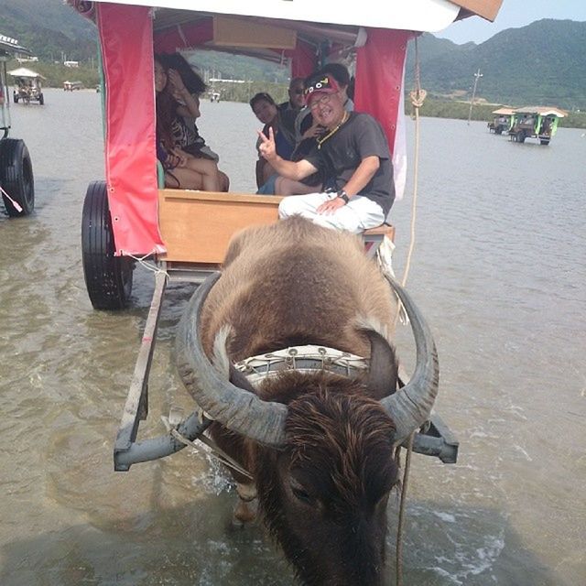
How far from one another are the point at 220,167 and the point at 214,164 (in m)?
9.29

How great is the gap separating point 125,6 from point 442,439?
385 cm

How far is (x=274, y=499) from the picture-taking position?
2.50 meters

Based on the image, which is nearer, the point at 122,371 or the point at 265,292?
the point at 265,292

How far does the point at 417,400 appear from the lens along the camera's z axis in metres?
2.43

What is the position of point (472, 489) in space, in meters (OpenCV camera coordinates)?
(1.26, 1.38, 4.16)

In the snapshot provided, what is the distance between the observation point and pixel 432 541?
361 cm

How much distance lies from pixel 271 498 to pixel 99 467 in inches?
75.2

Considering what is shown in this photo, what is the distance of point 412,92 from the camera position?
512 centimetres

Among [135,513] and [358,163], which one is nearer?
[135,513]

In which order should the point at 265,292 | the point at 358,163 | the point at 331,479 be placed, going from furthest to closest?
the point at 358,163 → the point at 265,292 → the point at 331,479

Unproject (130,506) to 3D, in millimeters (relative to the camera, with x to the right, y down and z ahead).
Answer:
(-1001, 1316, 3637)

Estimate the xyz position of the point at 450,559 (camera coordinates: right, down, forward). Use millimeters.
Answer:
(926, 1574, 3484)

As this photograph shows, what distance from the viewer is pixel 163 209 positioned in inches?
194

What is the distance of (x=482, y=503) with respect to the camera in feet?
13.2

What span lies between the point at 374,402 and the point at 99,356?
376cm

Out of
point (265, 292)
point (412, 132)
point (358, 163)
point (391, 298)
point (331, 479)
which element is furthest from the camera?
point (412, 132)

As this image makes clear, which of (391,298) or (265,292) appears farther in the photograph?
(391,298)

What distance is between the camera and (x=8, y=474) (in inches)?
150

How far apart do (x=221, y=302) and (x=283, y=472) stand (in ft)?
4.78

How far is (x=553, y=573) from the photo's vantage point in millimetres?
3432

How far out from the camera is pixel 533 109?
49750mm

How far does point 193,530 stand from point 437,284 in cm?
604
